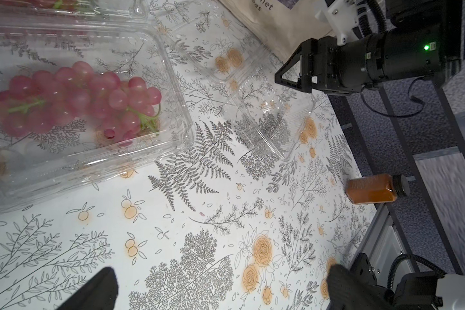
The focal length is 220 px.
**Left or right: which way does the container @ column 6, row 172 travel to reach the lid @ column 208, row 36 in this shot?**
right

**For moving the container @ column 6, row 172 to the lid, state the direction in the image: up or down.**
up

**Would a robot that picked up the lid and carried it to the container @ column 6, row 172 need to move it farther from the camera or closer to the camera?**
closer

